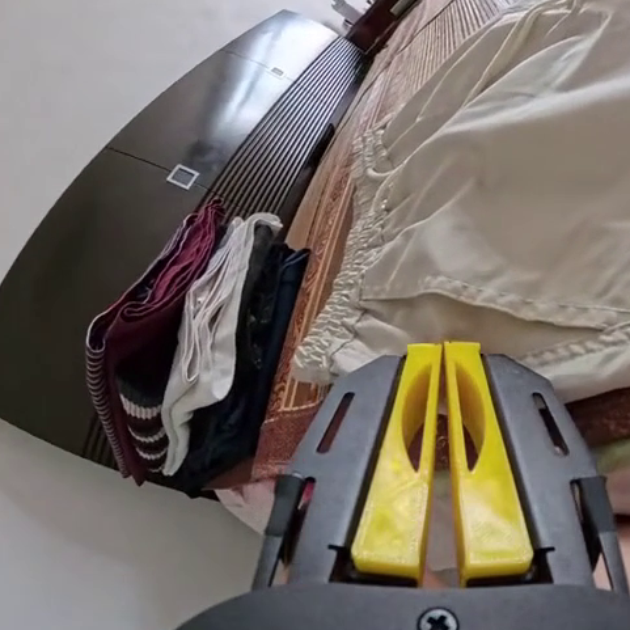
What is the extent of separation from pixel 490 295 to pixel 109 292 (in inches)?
50.10

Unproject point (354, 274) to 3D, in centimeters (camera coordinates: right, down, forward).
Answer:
(4.5, -4.8, 43.6)

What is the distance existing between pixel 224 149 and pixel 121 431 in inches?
52.45

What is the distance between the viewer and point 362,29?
8.409 ft

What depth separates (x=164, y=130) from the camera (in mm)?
1540

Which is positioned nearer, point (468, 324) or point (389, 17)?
point (468, 324)

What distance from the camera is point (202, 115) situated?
1663 millimetres

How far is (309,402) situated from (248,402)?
0.650 feet

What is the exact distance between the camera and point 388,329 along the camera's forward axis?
32.0cm

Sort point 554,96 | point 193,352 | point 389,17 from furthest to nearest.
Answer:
point 389,17, point 193,352, point 554,96

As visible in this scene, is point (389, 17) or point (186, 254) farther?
point (389, 17)

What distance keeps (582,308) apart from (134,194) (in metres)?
1.545

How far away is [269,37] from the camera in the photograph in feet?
7.035

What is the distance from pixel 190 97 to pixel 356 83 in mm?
1164

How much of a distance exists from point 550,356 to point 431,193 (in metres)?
0.225

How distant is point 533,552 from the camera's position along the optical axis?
0.167ft

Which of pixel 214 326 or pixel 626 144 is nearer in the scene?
pixel 626 144

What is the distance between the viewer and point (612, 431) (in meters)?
0.132

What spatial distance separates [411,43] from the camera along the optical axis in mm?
1135

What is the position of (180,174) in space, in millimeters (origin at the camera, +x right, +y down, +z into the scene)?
(-585, -572, 1496)

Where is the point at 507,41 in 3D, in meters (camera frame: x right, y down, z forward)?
(0.225, -0.382, 0.379)

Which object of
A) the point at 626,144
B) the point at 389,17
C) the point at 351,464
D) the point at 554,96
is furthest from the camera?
the point at 389,17

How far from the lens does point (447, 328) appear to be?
0.255m
